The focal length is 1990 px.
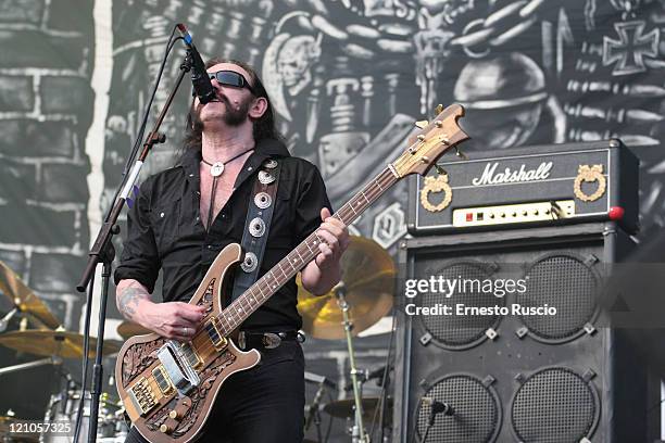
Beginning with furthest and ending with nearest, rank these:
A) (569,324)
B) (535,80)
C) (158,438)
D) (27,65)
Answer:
(27,65), (535,80), (569,324), (158,438)

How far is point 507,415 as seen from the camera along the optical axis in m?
7.79

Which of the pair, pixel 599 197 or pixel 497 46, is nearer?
pixel 599 197

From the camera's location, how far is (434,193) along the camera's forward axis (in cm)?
846

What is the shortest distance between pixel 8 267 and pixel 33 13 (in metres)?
1.93

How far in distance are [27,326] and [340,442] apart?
2041 mm

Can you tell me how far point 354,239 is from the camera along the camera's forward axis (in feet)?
33.3

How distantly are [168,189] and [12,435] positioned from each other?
3.76 m

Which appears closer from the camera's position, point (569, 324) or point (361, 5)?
point (569, 324)

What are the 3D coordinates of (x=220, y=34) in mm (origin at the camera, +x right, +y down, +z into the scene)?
(-699, -1166, 12356)

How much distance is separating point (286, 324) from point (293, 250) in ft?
0.81

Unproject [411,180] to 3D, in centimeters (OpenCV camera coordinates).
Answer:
(34, -17, 849)

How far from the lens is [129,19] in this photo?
41.7ft

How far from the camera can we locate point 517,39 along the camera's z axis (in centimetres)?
1107

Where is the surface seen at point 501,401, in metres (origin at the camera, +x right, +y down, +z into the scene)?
(0.67, 0.71, 7.85)

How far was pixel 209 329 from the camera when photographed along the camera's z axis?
623 centimetres

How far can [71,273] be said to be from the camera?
474 inches

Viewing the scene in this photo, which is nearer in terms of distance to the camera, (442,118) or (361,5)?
(442,118)

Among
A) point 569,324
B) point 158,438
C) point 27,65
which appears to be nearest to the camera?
point 158,438

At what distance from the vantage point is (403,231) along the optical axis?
11090 millimetres

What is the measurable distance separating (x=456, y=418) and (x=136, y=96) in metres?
5.08

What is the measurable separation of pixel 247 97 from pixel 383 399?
2.30m

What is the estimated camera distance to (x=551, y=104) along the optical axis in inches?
423
